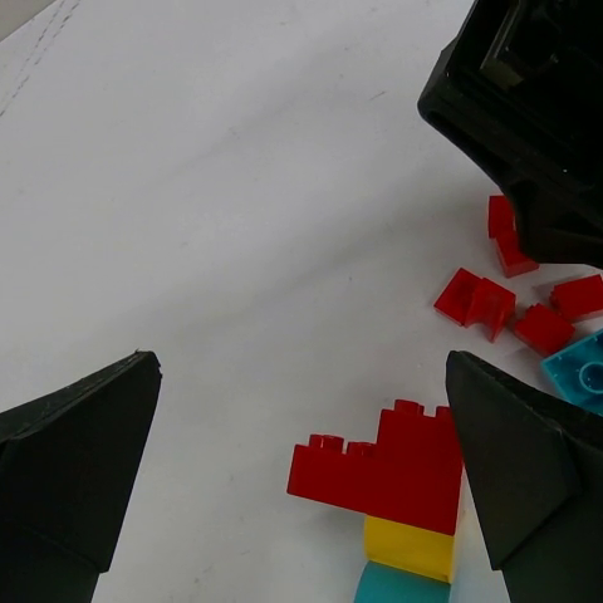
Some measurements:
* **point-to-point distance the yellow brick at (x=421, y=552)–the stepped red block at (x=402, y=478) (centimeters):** 2.6
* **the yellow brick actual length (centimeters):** 3.0
